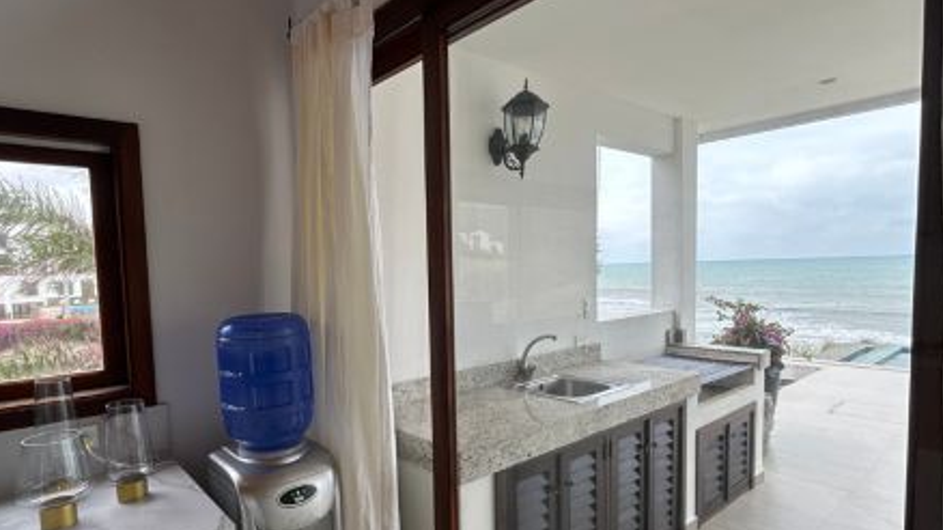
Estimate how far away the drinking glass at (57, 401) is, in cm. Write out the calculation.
Endpoints: (54, 375), (54, 427)
Physical size ≈ 14.4 cm
Size in the image = 427 − 375 = 52 px
Focal length ≈ 510 px
Distance = focal length × physical size ÷ size in the image = 510 × 14.4 ÷ 52 = 141.2 cm
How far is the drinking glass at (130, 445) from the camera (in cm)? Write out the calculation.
Endpoints: (122, 399), (133, 503)
Physical size ≈ 31.1 cm
Size in the image = √((133 − 122)² + (503 − 399)²) = 105 px
Distance = focal length × physical size ÷ size in the image = 510 × 31.1 ÷ 105 = 151.1 cm
